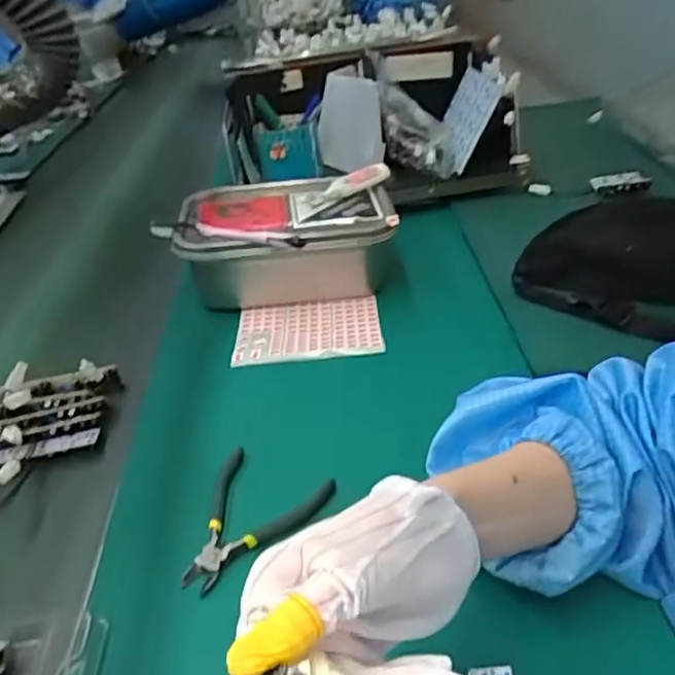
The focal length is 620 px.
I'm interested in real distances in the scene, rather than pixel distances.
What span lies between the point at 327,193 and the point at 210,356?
234 mm

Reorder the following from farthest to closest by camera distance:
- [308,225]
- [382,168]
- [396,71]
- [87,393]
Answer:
1. [396,71]
2. [382,168]
3. [308,225]
4. [87,393]

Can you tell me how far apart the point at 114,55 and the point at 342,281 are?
1.493 metres

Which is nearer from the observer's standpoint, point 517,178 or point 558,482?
point 558,482

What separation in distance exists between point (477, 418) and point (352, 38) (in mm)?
882

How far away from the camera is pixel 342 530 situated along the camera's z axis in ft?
0.888

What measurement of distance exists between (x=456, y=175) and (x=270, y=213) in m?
0.289

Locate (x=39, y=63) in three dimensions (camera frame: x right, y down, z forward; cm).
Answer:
(-43.4, -40.0, 90.8)

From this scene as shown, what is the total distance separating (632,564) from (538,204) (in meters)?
0.566

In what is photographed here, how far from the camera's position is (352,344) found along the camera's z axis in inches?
24.60

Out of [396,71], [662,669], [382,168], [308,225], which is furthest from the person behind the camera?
[396,71]

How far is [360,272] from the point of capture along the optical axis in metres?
0.694

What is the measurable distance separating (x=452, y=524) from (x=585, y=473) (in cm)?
12.2

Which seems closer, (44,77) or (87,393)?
(87,393)

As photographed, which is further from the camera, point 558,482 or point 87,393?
point 87,393

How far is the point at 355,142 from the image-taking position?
86.6 cm

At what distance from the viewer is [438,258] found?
75.7 cm

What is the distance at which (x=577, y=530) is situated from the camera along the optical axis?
1.203ft

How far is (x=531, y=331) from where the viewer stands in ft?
2.247

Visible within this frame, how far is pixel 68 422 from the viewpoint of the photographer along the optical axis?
564 millimetres

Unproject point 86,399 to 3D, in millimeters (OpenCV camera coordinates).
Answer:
(-232, 58, 576)

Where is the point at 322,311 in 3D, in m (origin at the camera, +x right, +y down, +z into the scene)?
(-0.016, -0.029, 0.683)

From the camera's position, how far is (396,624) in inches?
10.99
